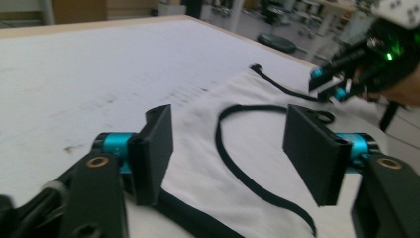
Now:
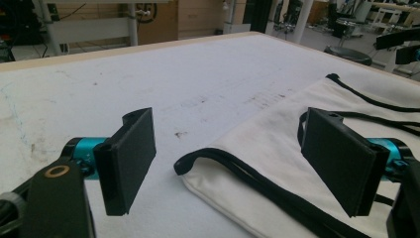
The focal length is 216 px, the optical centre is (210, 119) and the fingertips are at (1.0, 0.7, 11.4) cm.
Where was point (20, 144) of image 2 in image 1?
out of view
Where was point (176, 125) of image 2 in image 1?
[69, 136]
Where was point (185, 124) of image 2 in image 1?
[82, 134]
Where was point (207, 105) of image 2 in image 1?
[115, 106]
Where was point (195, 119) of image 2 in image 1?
[97, 126]
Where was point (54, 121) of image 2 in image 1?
out of view
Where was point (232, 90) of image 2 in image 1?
[149, 85]
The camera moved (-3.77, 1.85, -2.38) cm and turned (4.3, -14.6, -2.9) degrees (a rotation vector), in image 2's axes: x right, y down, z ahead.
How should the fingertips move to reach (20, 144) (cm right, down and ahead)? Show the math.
Match in image 1: out of view, so can't triangulate
Depth by eye ≈ 19.0 cm
Right of the camera ≈ -16.9 cm
Down from the camera ≈ 2.2 cm
From the fingertips = (right, down, depth) − fingertips = (-16.9, 2.2, 19.0) − (1.0, 0.7, 11.4) = (-17.9, 1.5, 7.6) cm
Between the fingers? no
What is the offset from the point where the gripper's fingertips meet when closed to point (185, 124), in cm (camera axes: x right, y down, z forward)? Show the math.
Match in image 1: (82, 134)
Lens distortion: small
Corrected for the turn = (82, 134) rotated by (-4.3, 14.6, 2.9) degrees = (146, 143)
Parallax in x = 146 − 185 = -39 px
Pixels from centre = 146 − 210 = -64 px
Depth = (focal length × move right − pixels from centre × move ahead) ÷ parallax = (216 × (-3.77) − (-64) × (-2.38)) ÷ (-39) = (-814.32 − 152.32) ÷ (-39) = -966.64 ÷ (-39) = 24.8 cm
Right of the camera = (x − centre x) × depth ÷ focal length = (185 − 210) × 24.8 ÷ 216 = -2.9 cm
Down from the camera = (y − centre y) × depth ÷ focal length = (124 − 119) × 24.8 ÷ 216 = 0.6 cm
From the fingertips = (right, down, depth) − fingertips = (-2.9, 0.6, 24.8) − (1.0, 0.7, 11.4) = (-3.9, -0.1, 13.4) cm
Between the fingers? no
